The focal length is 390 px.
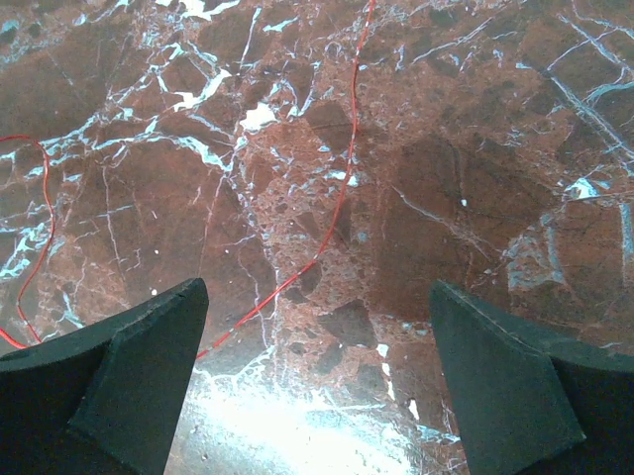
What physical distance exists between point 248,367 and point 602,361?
0.18 metres

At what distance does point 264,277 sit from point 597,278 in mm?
161

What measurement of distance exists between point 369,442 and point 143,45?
11.00 inches

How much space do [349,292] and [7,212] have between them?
0.843 ft

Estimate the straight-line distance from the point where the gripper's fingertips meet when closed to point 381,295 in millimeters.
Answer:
62

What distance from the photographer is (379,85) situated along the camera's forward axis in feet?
0.68

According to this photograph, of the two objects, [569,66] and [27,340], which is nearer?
[569,66]

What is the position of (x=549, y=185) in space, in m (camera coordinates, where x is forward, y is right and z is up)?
(0.180, 0.107, 0.026)

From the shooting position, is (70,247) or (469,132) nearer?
(469,132)

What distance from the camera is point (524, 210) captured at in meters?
0.18

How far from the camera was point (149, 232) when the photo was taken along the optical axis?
0.24m

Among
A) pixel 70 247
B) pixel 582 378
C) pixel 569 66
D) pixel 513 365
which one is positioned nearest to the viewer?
pixel 582 378

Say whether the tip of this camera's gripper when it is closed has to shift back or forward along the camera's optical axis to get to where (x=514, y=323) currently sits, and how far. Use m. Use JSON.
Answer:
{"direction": "back", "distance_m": 0.053}

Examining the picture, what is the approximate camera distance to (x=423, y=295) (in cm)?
19.1

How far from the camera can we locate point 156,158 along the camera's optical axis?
24.5cm

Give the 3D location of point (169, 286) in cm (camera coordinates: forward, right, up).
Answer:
(23.3, -9.0, -2.8)

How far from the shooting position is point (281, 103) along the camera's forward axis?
22.4 centimetres

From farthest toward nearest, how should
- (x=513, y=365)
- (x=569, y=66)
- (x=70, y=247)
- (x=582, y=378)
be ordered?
(x=70, y=247)
(x=569, y=66)
(x=513, y=365)
(x=582, y=378)

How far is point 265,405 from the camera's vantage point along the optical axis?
209 mm

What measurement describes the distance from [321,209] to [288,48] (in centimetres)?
9.8

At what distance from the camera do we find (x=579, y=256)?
174 millimetres

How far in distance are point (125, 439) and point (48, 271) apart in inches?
8.90

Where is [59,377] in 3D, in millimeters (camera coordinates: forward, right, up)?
(65, -44, -23)

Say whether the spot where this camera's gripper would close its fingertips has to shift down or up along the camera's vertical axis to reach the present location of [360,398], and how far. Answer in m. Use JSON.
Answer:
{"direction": "down", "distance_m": 0.062}

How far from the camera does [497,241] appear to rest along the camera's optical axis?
184mm

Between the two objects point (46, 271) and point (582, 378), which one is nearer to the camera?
point (582, 378)

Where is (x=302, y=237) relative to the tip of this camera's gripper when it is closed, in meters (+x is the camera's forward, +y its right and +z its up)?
(0.063, -0.004, 0.020)
